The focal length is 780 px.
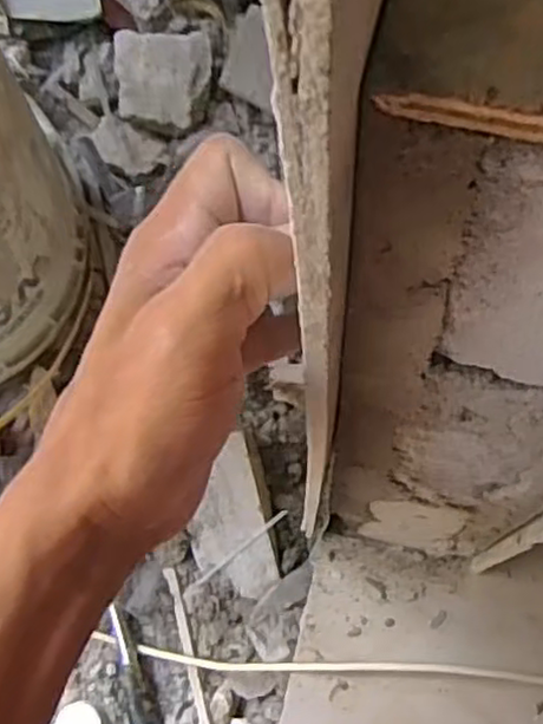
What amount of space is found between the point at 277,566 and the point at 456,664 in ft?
0.633

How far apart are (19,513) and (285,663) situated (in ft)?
1.598

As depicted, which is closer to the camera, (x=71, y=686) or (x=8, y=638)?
(x=8, y=638)

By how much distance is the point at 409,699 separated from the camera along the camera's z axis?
24.89 inches

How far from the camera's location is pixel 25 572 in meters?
0.238

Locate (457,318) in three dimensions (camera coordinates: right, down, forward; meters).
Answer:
(0.058, -0.013, 0.248)

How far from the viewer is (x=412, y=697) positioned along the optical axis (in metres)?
0.632

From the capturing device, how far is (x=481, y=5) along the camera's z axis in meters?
0.171

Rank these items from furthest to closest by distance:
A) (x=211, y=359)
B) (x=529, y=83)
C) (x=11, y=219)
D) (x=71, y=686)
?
(x=71, y=686) > (x=11, y=219) > (x=211, y=359) > (x=529, y=83)

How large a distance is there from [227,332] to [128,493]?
2.19 inches

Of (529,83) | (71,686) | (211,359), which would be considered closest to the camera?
(529,83)

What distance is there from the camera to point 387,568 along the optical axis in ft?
2.205

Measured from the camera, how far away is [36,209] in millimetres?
660

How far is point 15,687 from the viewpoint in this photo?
241 millimetres

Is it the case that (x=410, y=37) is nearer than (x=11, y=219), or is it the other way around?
(x=410, y=37)

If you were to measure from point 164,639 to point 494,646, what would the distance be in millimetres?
307

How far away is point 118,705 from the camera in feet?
2.301

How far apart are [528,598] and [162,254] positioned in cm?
52.9

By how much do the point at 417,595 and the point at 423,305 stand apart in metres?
0.483

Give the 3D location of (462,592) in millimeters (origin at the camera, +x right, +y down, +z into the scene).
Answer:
(169, 204, 661)

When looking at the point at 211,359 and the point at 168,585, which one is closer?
the point at 211,359

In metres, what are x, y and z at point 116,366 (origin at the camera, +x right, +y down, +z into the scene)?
(-0.043, 0.003, 0.237)

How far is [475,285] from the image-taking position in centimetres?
22.5
